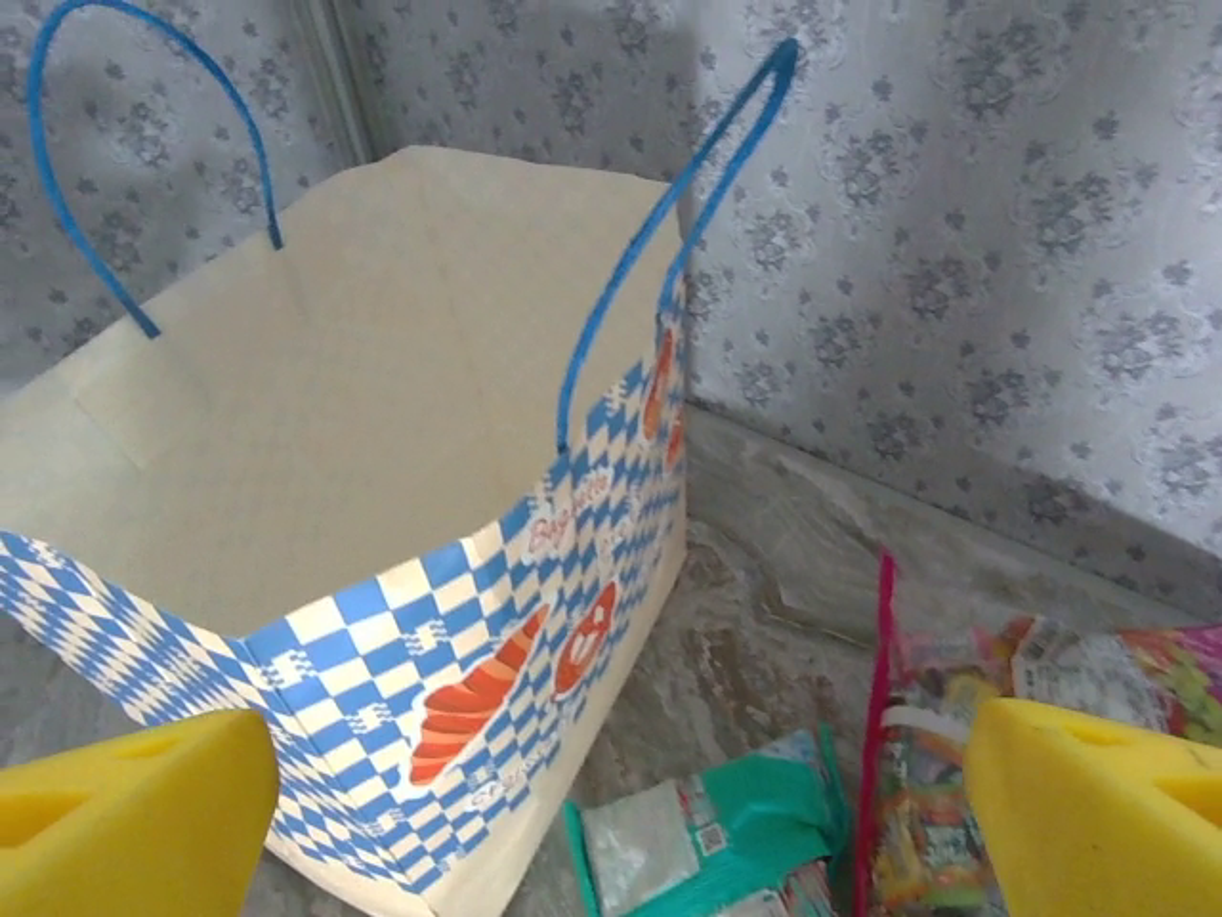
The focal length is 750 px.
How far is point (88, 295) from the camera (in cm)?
59.0
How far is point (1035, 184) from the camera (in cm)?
40.5
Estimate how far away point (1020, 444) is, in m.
0.501
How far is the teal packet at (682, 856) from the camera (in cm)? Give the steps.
Physical size ~ 13.9 cm
Opposite edges: (579, 881), (848, 816)
Size in pixels = sqrt((848 - 579)**2 + (881 - 816)**2) = 277 px
Depth = focal length * physical size / size in pixels = 750 * 13.9 / 277 = 37.6 cm
